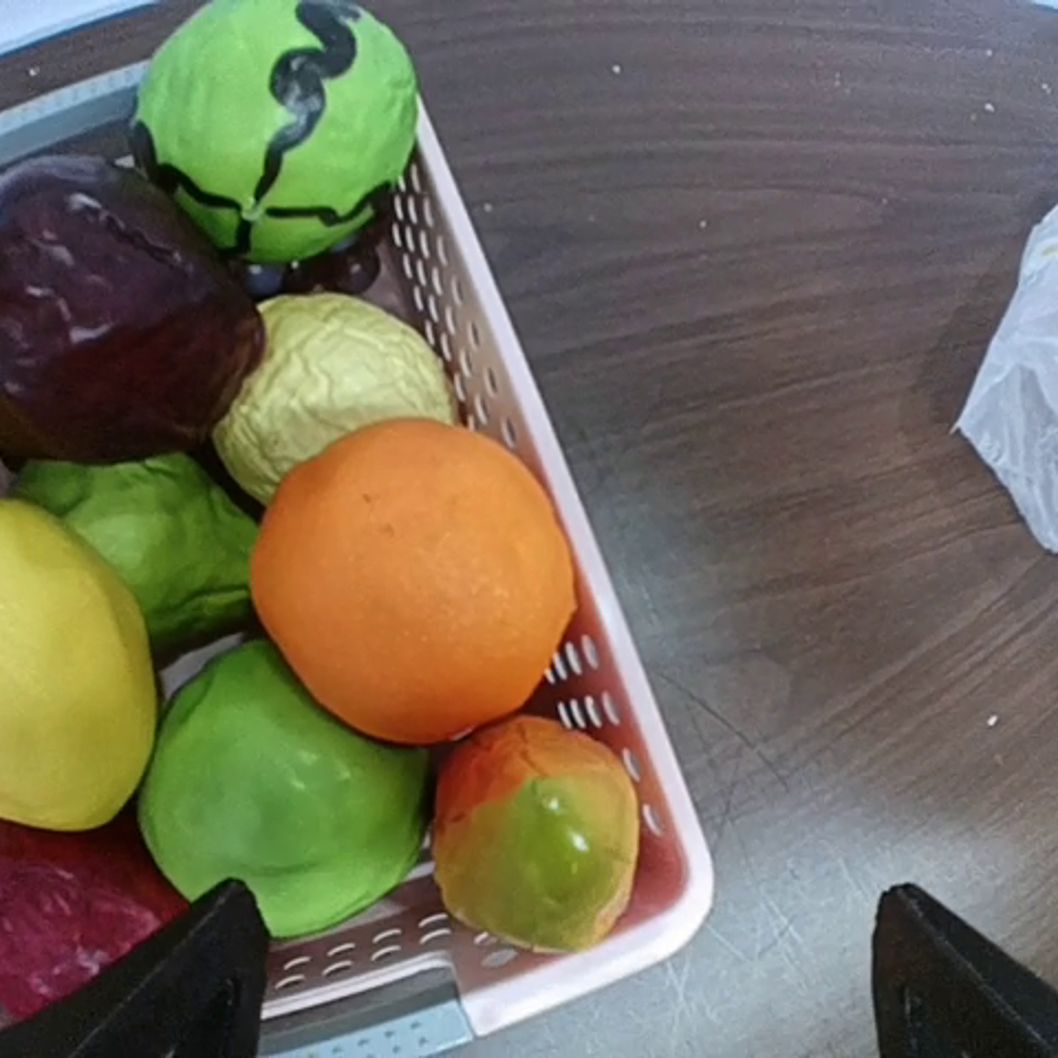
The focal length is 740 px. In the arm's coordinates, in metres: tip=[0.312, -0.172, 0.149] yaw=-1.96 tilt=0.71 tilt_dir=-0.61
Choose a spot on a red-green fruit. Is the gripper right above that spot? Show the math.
Red-green fruit: pixel (538, 834)
Where the gripper would land: (541, 900)
Offset right in the picture ~ -0.001 m
Offset up in the picture ~ 0.013 m
Picture right, in the arm's axes = (cos(yaw), sin(yaw)) = (cos(-1.96), sin(-1.96)) = (-0.379, -0.925)
Picture up, in the arm's axes = (-sin(yaw), cos(yaw)) = (0.925, -0.379)
Move = offset right * picture right + offset up * picture up = -0.001 * (-0.379, -0.925) + 0.013 * (0.925, -0.379) = (0.012, -0.004) m
Target = tip + move = (0.312, -0.172) + (0.012, -0.004) = (0.324, -0.176) m
Distance to move = sqrt(0.012**2 + (-0.004)**2) = 0.013 m
Lined up (within 0.02 m)? 0.013 < 0.02, so yes
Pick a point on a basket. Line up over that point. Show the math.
Basket: pixel (600, 684)
Where the gripper would land: (541, 900)
Offset right in the picture ~ 0.022 m
Offset up in the picture ~ 0.042 m
Picture right, in the arm's axes = (cos(yaw), sin(yaw)) = (cos(-1.96), sin(-1.96)) = (-0.379, -0.925)
Picture up, in the arm's axes = (-sin(yaw), cos(yaw)) = (0.925, -0.379)
Move = offset right * picture right + offset up * picture up = 0.022 * (-0.379, -0.925) + 0.042 * (0.925, -0.379) = (0.031, -0.036) m
Target = tip + move = (0.312, -0.172) + (0.031, -0.036) = (0.343, -0.208) m
Distance to move = sqrt(0.031**2 + (-0.036)**2) = 0.048 m
Lined up to begin with (within 0.02 m)? 0.048 >= 0.02, so no
